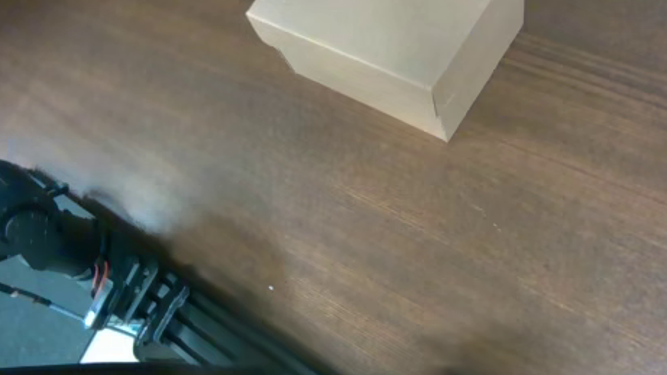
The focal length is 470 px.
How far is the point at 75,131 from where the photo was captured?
614 millimetres

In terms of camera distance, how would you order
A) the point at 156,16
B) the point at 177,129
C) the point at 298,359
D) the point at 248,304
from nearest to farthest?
1. the point at 298,359
2. the point at 248,304
3. the point at 177,129
4. the point at 156,16

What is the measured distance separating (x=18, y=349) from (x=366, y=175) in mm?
451

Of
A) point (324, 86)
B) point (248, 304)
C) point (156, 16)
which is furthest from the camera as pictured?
point (156, 16)

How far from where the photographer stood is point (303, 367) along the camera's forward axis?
0.40 metres

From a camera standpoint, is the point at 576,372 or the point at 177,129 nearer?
the point at 576,372

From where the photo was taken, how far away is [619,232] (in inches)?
14.37

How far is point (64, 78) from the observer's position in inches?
25.88

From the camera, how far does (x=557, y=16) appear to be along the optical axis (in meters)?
0.44

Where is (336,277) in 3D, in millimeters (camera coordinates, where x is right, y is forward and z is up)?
(3, 429, -83)

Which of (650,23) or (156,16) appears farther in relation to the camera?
(156,16)

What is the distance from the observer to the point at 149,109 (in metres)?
0.58

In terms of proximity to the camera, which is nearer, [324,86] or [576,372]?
[576,372]

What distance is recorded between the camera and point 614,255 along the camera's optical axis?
361 mm

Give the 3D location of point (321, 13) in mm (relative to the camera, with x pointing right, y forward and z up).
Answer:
(-10, 402, 145)

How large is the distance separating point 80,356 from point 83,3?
507mm

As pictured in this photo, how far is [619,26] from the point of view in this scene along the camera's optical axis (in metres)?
0.42

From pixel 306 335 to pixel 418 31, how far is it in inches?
10.80

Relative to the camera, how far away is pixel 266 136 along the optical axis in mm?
507

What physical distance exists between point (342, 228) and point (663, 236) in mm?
258

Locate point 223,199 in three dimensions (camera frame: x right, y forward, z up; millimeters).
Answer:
(-117, 500, -13)

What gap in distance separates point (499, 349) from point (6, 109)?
728mm

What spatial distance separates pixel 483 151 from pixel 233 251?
260mm
